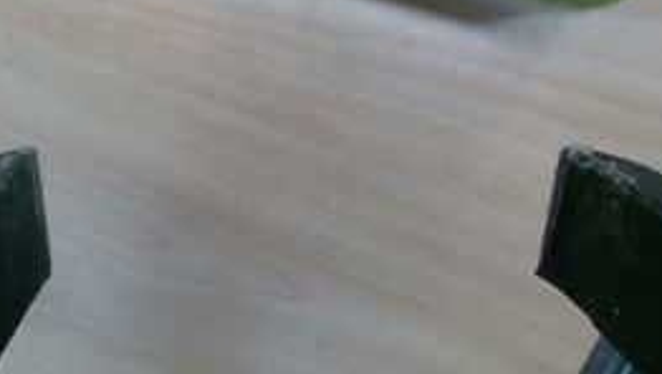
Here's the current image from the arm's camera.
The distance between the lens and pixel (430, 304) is 7.6 inches.
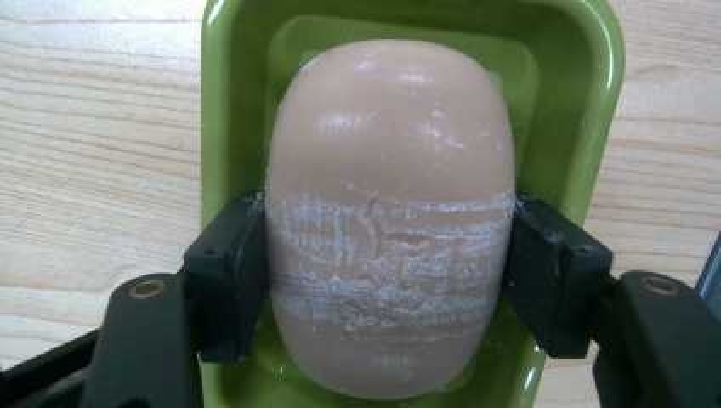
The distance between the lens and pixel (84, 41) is 4.3 inches.
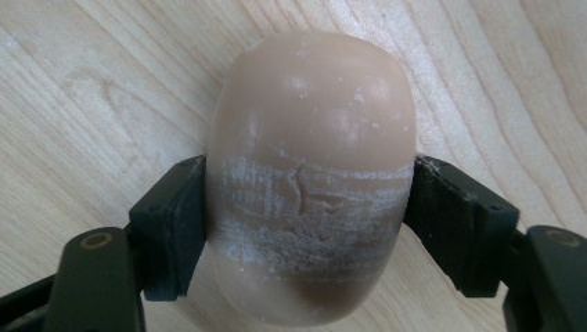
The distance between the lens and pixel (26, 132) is 3.8 inches.
